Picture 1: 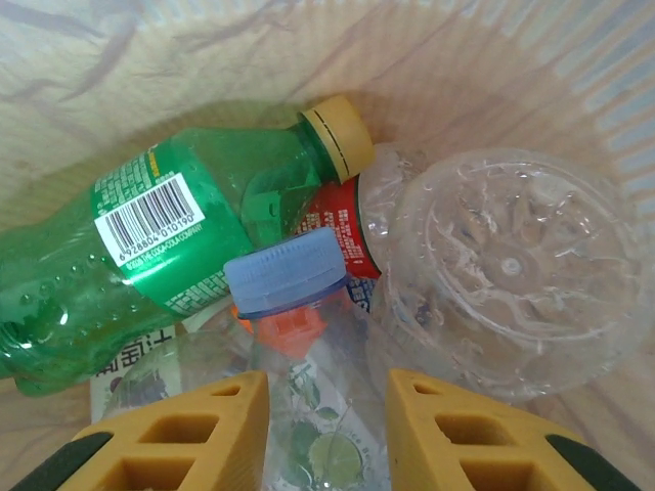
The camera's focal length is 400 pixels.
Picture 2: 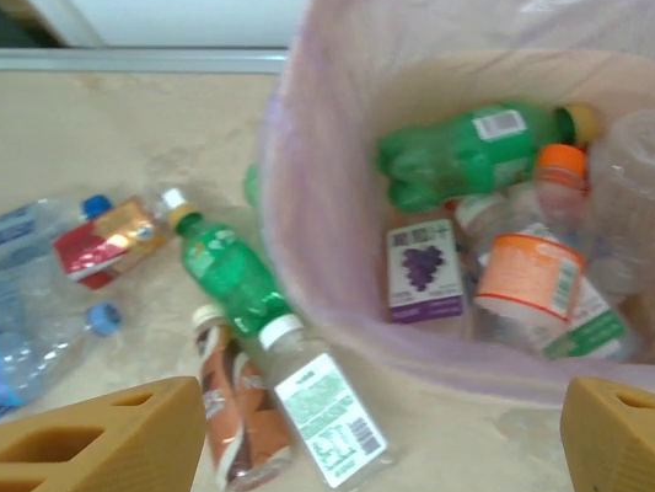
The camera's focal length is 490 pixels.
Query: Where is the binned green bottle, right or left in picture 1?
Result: left
